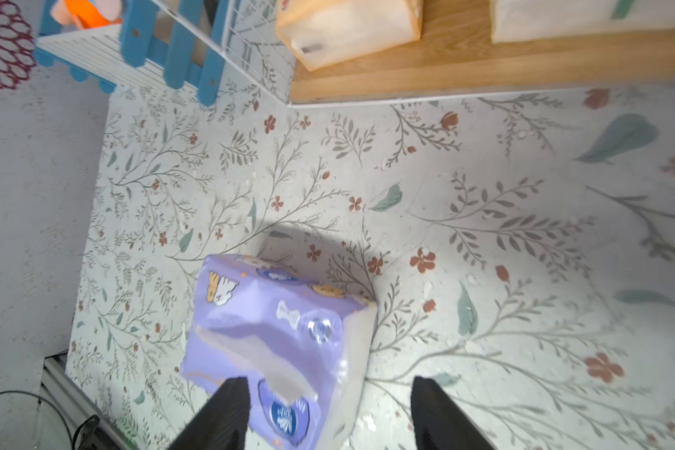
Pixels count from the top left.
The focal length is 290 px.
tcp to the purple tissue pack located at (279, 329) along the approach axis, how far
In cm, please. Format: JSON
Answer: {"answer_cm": 8.3}
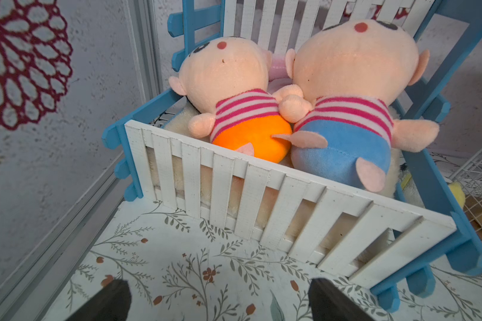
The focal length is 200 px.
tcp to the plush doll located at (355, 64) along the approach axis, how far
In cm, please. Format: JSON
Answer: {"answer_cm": 13.8}
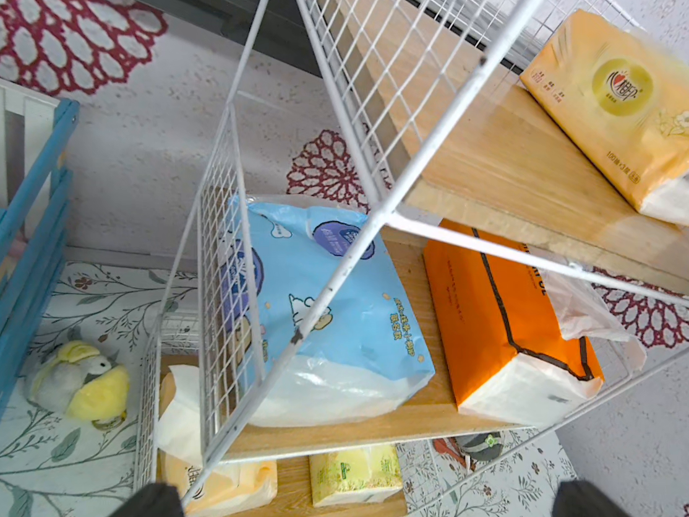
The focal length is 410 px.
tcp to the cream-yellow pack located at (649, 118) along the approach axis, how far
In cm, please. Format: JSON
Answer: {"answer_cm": 17.3}
